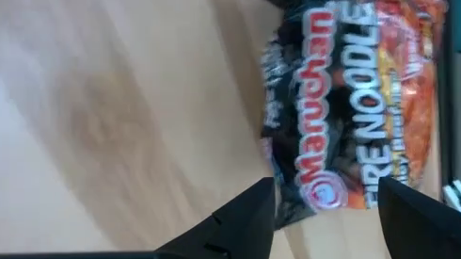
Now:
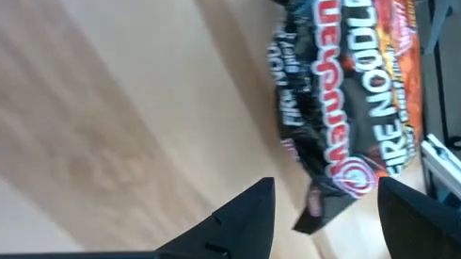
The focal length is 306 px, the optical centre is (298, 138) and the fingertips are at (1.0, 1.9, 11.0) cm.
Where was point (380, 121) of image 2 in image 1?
[365, 143]
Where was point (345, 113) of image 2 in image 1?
[326, 126]
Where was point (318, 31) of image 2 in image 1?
[306, 39]
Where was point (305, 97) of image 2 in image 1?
[289, 102]
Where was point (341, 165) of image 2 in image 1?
[312, 176]
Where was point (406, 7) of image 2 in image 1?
[421, 34]
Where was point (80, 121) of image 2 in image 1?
[84, 76]
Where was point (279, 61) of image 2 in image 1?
[269, 63]
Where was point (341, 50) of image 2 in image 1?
[332, 63]
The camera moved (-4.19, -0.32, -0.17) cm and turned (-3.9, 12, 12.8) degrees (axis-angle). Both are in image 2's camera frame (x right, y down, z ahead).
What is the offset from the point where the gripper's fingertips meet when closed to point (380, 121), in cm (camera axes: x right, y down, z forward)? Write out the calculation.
Same point in image 1: (365, 143)
Lens distortion: small
Without the rotation = (365, 143) rotated by (3.9, -12, -12.8) degrees = (298, 115)
Parallax in x = 298 - 380 = -82 px
Pixels from centre = 298 - 298 = 0 px
Depth = (focal length × move right - pixels from centre × move ahead) / parallax = (306 × (-4.19) - 0 × (-0.17)) / (-82) = (-1282.14 - 0) / (-82) = -1282.14 / (-82) = 15.6 cm
Right of the camera = (x - centre x) × depth / focal length = (380 - 298) × 15.6 / 306 = 4.2 cm
Down from the camera = (y - centre y) × depth / focal length = (121 - 138) × 15.6 / 306 = -0.9 cm
From the fingertips = (right, down, depth) - fingertips = (4.2, -0.9, 15.6) - (1.0, 1.9, 11.0) = (3.2, -2.8, 4.6) cm
Is that point where the fingertips would close? no
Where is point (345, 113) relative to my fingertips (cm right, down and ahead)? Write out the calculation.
Same point in image 1: (326, 126)
Lens distortion: small
Without the rotation = (326, 126) rotated by (3.9, -12, -12.8) degrees = (256, 106)
Parallax in x = 256 - 345 = -89 px
Pixels from centre = 256 - 298 = -42 px
Depth = (focal length × move right - pixels from centre × move ahead) / parallax = (306 × (-4.19) - (-42) × (-0.17)) / (-89) = (-1282.14 - 7.14) / (-89) = -1289.28 / (-89) = 14.5 cm
Right of the camera = (x - centre x) × depth / focal length = (345 - 298) × 14.5 / 306 = 2.2 cm
Down from the camera = (y - centre y) × depth / focal length = (113 - 138) × 14.5 / 306 = -1.2 cm
From the fingertips = (right, down, depth) - fingertips = (2.2, -1.2, 14.5) - (1.0, 1.9, 11.0) = (1.2, -3.1, 3.5) cm
Is that point where the fingertips would close? no
